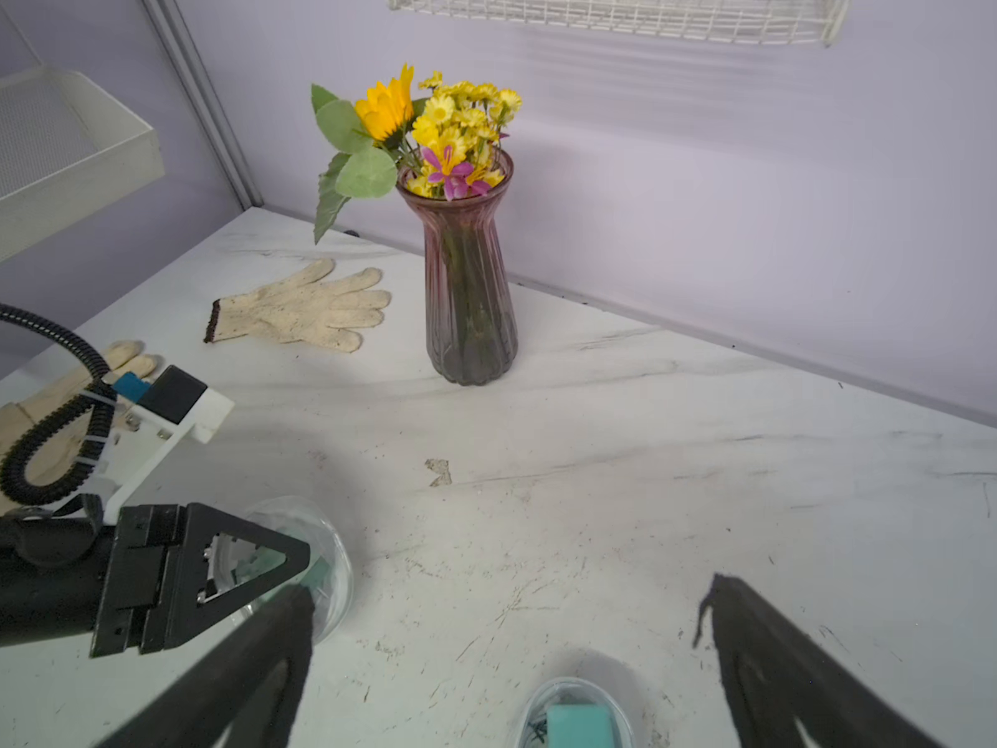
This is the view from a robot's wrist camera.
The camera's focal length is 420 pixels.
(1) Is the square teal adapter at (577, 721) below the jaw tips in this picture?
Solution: Yes
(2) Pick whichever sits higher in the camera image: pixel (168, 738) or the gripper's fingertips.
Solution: The gripper's fingertips
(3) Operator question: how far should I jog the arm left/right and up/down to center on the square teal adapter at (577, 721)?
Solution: Right: 0.04 m, down: 0.22 m
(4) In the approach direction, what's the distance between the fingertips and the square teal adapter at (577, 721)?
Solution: 0.08 m
